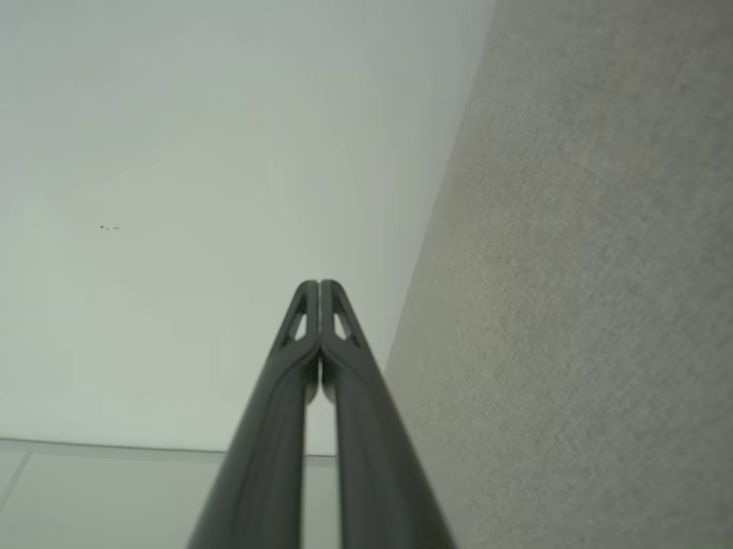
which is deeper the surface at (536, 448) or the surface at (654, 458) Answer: The surface at (536, 448)
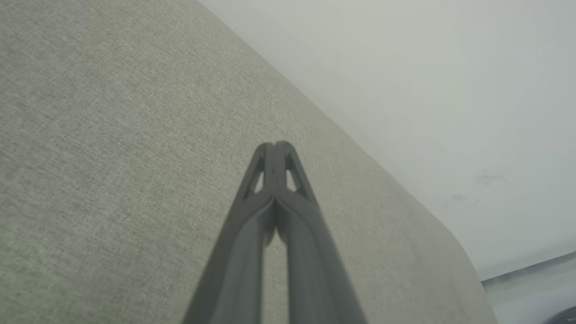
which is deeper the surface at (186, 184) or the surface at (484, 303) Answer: The surface at (484, 303)
